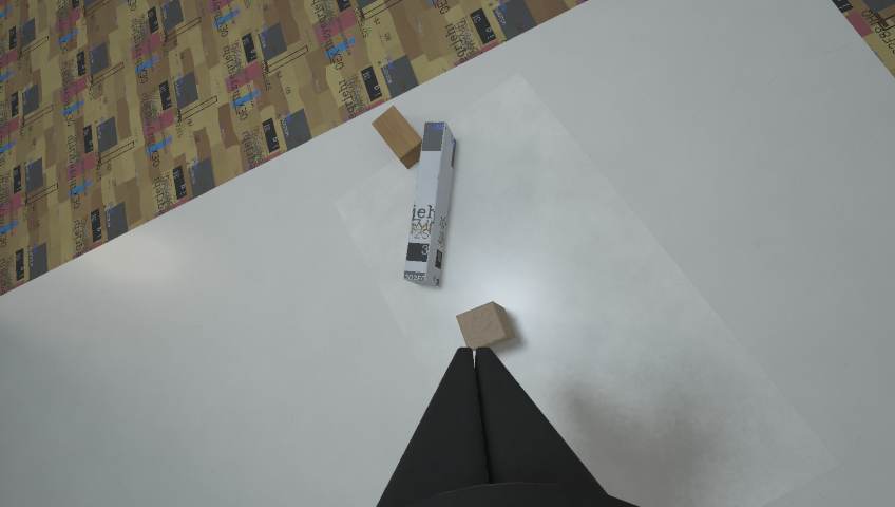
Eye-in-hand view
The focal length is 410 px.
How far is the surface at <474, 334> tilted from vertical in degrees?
90 degrees.
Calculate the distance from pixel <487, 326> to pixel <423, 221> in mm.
109 millimetres.
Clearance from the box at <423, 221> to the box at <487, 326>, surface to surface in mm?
44 millimetres.
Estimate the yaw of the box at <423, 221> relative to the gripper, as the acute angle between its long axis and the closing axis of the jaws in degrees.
82 degrees.
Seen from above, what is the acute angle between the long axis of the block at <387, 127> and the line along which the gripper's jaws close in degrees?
54 degrees.
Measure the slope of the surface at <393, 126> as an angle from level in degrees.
0 degrees.
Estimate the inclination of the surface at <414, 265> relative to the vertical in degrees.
90 degrees.
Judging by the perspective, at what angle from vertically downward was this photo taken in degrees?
19 degrees.
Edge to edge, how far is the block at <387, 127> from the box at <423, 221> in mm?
5 millimetres.
